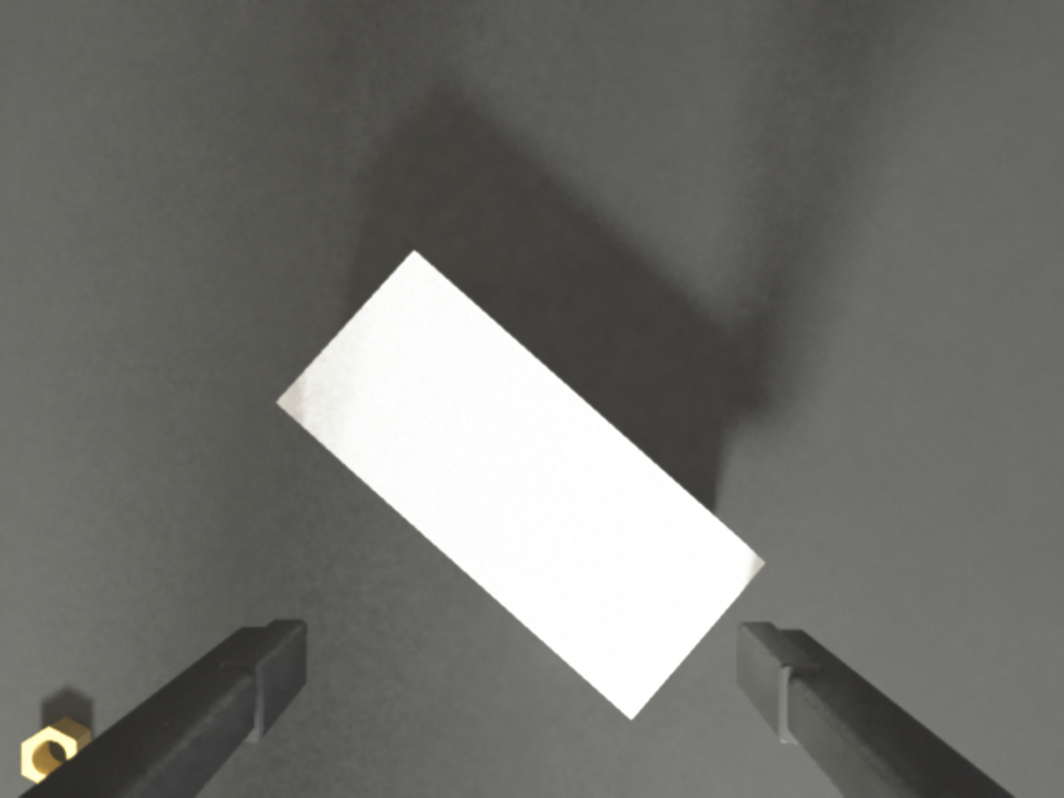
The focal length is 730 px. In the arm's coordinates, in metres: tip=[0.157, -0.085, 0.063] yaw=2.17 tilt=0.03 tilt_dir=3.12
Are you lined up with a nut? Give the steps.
Nut: at (40, 748)
Where the gripper would land: (520, 604)
Error right in the image ≈ -0.119 m
Error up in the image ≈ -0.035 m
Image right, in the arm's axes = (cos(yaw), sin(yaw)) = (cos(2.17), sin(2.17)) = (-0.564, 0.826)
Image up, in the arm's axes = (-sin(yaw), cos(yaw)) = (-0.826, -0.564)
Move = error right × image right + error up × image up = -0.119 × (-0.564, 0.826) + (-0.035) × (-0.826, -0.564) = (0.096, -0.079) m
Target = tip + move = (0.157, -0.085) + (0.096, -0.079) = (0.253, -0.164) m
Length of the move = √(0.096² + (-0.079)²) = 0.124 m
Lined up (within 0.02 m)? 0.124 ≥ 0.02, so no
